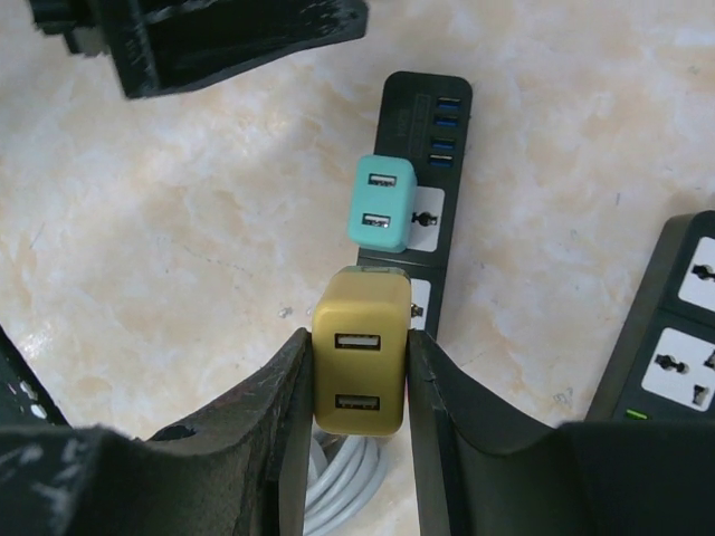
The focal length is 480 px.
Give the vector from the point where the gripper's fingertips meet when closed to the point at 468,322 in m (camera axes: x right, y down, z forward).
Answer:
(0.063, 0.011, 0.134)

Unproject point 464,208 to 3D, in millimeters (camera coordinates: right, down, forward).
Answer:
(63, -35, 284)

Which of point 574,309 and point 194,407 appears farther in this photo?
point 194,407

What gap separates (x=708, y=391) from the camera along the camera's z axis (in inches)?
9.18

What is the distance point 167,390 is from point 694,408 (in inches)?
11.97

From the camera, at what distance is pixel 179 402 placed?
31.4cm

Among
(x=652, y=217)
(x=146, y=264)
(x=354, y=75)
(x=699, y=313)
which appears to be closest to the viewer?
(x=699, y=313)

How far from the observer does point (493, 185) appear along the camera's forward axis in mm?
281

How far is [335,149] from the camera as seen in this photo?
29.6 centimetres

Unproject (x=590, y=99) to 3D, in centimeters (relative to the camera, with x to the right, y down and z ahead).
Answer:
(13.4, -9.7, 27.1)

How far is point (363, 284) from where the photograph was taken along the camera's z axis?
0.143m

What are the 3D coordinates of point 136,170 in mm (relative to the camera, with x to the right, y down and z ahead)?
(-143, -63, 318)

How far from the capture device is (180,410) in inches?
12.35

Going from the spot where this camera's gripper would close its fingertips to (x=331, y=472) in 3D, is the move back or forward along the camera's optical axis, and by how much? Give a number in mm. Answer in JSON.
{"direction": "back", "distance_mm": 105}

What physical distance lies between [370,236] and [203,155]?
0.152 m

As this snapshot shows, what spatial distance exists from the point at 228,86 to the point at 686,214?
0.277 meters

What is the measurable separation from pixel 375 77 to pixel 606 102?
135mm

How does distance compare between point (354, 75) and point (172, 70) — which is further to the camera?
point (354, 75)

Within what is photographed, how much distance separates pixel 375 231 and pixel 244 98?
0.151 meters

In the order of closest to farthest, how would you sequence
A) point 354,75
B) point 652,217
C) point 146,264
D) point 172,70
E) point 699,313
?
point 172,70, point 699,313, point 652,217, point 354,75, point 146,264

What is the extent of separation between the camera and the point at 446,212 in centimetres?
25.4

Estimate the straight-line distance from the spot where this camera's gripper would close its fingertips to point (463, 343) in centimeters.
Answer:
14.9

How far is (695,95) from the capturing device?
0.859 feet

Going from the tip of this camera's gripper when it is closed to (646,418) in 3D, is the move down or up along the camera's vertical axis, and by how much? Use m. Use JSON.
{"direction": "down", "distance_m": 0.056}

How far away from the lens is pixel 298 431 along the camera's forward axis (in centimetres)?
7.4

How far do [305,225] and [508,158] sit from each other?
128 mm

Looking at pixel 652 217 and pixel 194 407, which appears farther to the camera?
pixel 194 407
